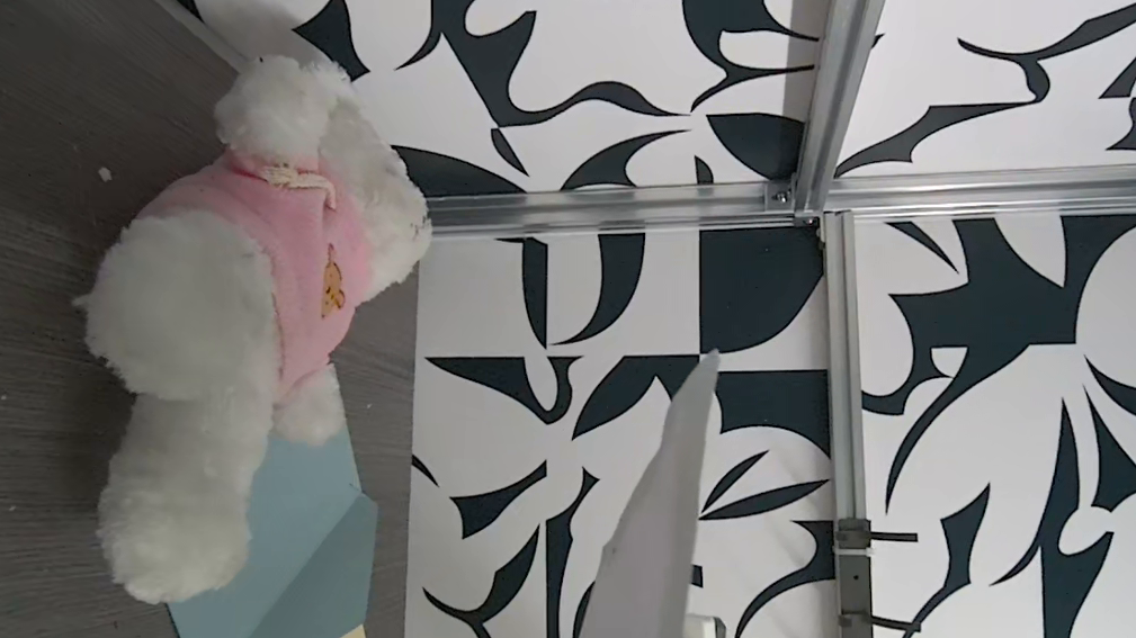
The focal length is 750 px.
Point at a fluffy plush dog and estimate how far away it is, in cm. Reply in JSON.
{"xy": [240, 325], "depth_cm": 29.9}
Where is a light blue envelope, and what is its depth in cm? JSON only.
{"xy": [300, 581], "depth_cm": 55.7}
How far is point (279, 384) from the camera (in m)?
0.42
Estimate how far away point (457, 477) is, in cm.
82.0
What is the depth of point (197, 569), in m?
0.35
